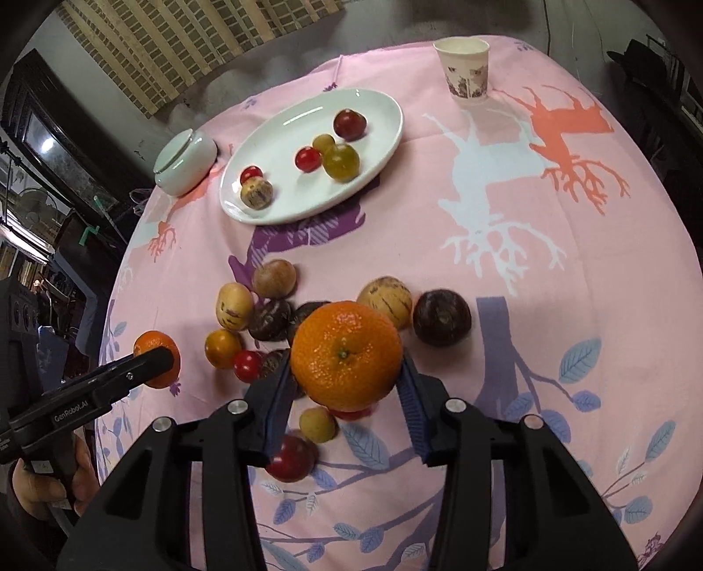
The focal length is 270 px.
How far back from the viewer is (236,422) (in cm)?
6.7

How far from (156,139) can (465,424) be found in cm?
157.2

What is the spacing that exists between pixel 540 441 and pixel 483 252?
17.5cm

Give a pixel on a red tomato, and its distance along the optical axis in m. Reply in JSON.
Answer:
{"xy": [247, 366], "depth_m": 0.216}

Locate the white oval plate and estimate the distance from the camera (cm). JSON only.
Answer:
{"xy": [374, 145], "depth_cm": 28.8}

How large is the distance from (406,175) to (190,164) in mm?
379

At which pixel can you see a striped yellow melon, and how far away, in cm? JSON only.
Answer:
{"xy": [385, 300], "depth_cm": 18.3}

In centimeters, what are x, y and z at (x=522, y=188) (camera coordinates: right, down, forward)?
(16.4, -9.3, 20.3)

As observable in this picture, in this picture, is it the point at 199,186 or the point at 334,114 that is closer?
the point at 334,114

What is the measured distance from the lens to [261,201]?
29.3 centimetres

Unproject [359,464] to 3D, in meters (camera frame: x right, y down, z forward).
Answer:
(0.008, 0.135, 0.174)

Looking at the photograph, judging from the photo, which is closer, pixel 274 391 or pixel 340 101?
pixel 274 391

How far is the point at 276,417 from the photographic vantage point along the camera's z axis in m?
0.077

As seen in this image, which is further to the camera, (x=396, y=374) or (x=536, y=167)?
(x=536, y=167)

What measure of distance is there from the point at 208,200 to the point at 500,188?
1.306ft

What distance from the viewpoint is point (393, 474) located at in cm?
16.3

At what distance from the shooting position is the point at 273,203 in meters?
0.308

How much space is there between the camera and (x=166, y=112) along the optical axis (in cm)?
84.0

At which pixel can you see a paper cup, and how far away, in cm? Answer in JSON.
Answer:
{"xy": [467, 69], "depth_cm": 22.1}

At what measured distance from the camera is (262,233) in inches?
11.74

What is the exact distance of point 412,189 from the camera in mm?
251
